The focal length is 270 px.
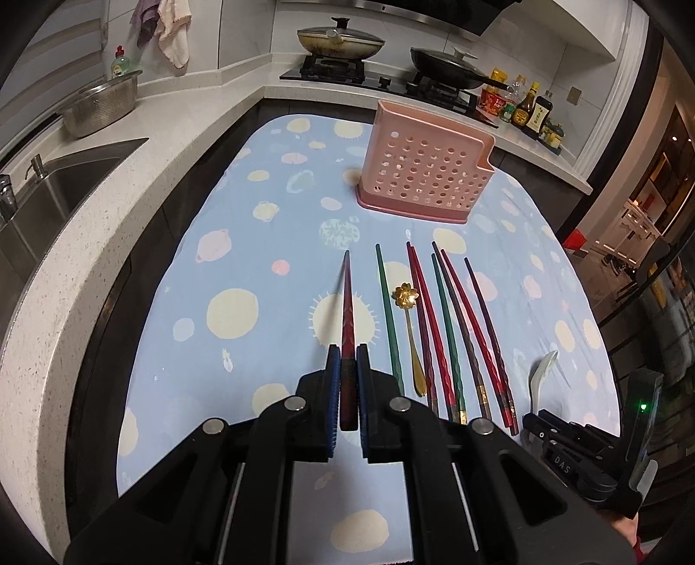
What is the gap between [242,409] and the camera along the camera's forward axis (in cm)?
18.9

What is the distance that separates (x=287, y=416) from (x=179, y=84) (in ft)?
2.984

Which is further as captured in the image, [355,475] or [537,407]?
[537,407]

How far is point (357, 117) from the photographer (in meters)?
0.671

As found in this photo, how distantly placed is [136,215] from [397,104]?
0.357m

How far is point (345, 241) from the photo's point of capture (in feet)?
1.054

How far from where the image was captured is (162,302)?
229 mm

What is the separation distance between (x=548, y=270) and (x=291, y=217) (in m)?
0.445

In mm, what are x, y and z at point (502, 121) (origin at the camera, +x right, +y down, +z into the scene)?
(728, -756, 931)

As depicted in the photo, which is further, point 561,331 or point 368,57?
point 368,57

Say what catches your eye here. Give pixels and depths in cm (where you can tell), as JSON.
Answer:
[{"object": "blue cloth", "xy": [230, 270], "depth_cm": 26.6}, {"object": "pink holder", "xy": [424, 174], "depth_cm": 32.6}, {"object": "dark red chopstick", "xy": [346, 313]}]

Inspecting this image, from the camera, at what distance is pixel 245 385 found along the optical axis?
0.202m

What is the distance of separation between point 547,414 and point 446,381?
14.1cm

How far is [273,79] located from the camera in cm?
62.5

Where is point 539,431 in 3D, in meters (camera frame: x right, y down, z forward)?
(0.189, 0.147, 0.182)

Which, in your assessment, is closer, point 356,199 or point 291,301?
point 291,301

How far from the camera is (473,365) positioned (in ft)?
0.817

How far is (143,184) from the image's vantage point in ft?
0.799
